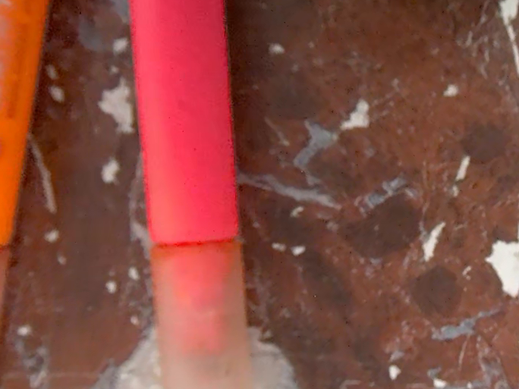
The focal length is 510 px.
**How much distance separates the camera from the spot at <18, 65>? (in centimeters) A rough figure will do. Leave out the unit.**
11

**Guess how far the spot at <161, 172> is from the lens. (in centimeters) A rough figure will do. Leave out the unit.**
10

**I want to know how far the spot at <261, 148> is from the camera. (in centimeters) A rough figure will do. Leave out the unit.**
11

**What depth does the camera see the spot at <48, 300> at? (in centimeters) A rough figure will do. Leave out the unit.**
12

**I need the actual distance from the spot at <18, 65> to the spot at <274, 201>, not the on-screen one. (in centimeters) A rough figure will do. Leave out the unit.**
5

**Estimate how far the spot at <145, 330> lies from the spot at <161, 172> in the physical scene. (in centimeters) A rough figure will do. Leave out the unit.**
3

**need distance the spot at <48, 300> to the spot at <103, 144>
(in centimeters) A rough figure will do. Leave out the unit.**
3

